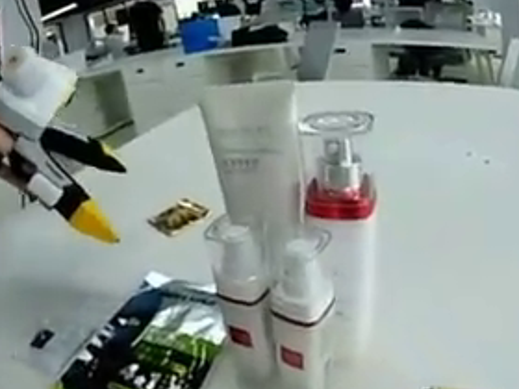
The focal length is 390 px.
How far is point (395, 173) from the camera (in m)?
0.487
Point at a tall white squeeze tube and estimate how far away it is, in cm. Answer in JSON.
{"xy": [251, 121], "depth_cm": 21.0}
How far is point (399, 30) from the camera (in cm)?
253.8
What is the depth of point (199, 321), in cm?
31.7
